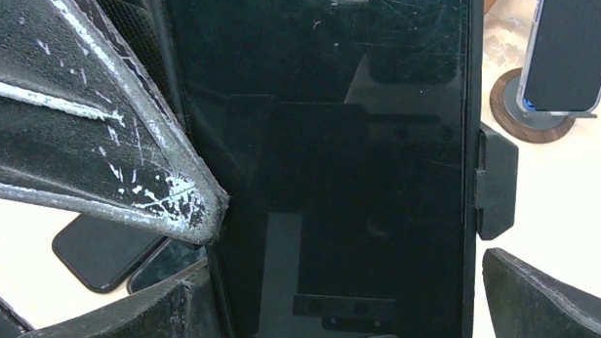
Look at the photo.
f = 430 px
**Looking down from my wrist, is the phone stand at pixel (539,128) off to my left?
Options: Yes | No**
No

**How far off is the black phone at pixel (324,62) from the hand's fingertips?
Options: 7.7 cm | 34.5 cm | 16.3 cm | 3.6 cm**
7.7 cm

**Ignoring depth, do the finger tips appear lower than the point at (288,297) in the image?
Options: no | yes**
no

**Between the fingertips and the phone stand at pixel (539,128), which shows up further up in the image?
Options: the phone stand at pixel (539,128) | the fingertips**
the phone stand at pixel (539,128)

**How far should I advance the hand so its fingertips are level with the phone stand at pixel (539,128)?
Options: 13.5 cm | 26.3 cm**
26.3 cm

